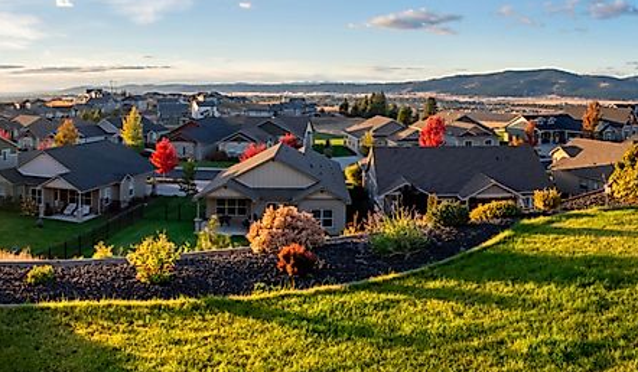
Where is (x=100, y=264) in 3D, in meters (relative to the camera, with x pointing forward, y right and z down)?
(15.12, -5.09, 1.81)

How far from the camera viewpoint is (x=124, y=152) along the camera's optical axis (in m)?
47.7

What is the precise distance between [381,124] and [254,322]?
66.6m

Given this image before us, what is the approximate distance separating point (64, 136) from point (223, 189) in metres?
33.8

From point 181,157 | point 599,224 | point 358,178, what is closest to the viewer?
point 599,224

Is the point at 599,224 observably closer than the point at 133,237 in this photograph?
Yes

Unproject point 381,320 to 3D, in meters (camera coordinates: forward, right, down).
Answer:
(11.18, 1.06, 2.26)

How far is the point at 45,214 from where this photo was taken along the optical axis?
39121 millimetres

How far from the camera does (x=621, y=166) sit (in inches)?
1011

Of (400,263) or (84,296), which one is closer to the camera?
(84,296)

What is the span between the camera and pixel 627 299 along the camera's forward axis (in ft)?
36.9

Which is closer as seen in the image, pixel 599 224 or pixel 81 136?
pixel 599 224

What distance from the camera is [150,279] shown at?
13444 millimetres

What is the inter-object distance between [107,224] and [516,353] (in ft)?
91.9

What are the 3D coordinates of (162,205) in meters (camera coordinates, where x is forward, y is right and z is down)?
(42.22, -10.24, 1.23)

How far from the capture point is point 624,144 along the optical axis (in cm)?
4577

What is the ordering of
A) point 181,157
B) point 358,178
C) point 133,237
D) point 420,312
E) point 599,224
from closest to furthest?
point 420,312 < point 599,224 < point 133,237 < point 358,178 < point 181,157

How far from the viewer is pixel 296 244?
14851 millimetres

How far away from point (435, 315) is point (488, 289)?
1709mm

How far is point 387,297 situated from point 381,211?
69.1 ft

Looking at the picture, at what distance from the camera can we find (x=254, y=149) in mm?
56162

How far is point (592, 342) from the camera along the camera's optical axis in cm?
976

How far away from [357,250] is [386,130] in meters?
58.6
